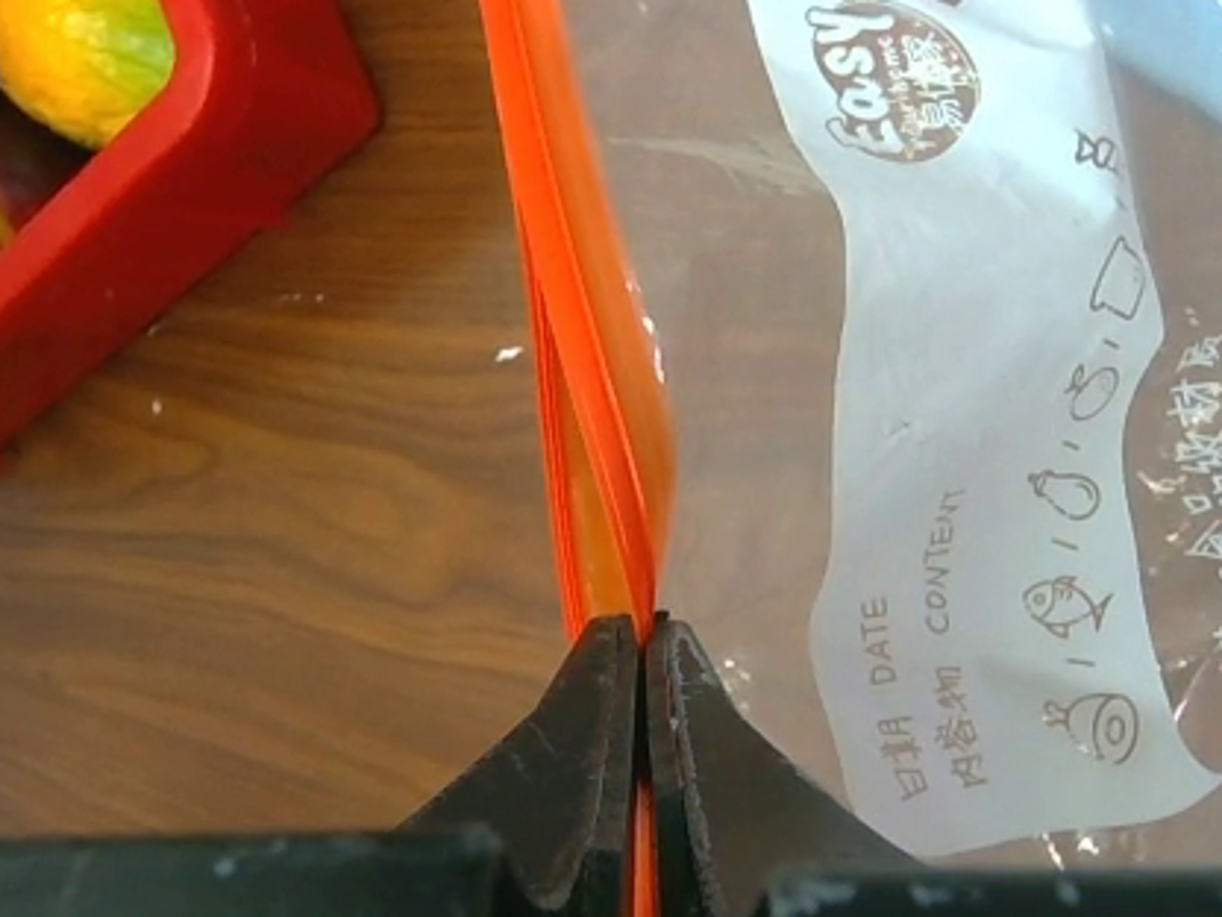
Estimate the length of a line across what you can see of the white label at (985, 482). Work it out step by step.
Physical size ~ 18.0 cm
Edges: (927, 0), (1028, 832)
Size in pixels = sqrt((1028 - 927)**2 + (832 - 0)**2) = 838 px
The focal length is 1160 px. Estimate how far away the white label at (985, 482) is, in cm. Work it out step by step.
Distance = focal length * physical size / size in pixels = 1160 * 18.0 / 838 = 24.9 cm
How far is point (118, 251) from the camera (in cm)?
31.5
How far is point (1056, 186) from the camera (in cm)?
23.7
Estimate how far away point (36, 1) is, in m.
0.30
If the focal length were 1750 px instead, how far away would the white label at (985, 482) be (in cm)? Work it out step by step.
Distance = focal length * physical size / size in pixels = 1750 * 18.0 / 838 = 37.6 cm
